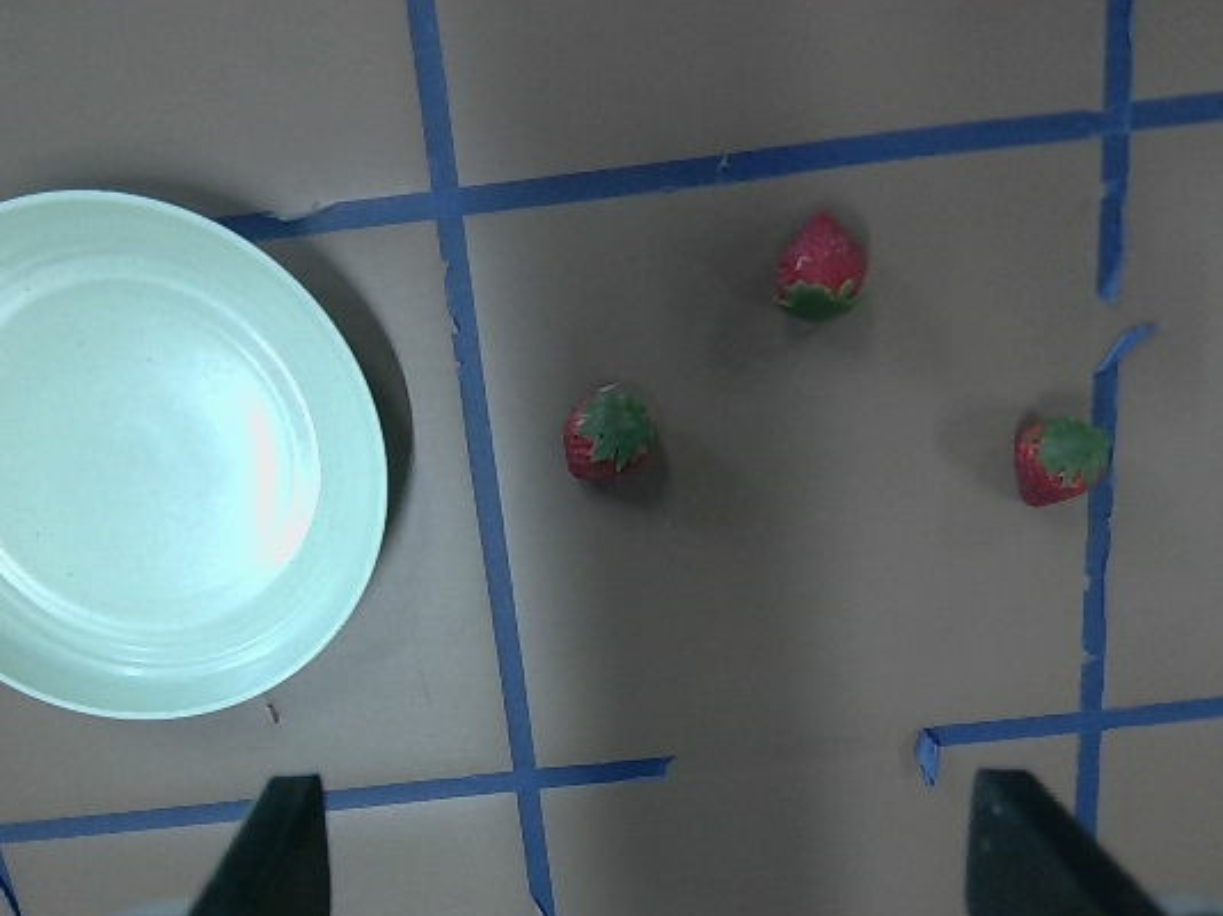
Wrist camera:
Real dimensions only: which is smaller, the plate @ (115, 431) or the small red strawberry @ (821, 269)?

The small red strawberry.

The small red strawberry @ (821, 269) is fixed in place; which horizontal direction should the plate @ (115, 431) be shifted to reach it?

Right.

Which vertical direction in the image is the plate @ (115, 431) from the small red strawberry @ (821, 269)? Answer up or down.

Down.

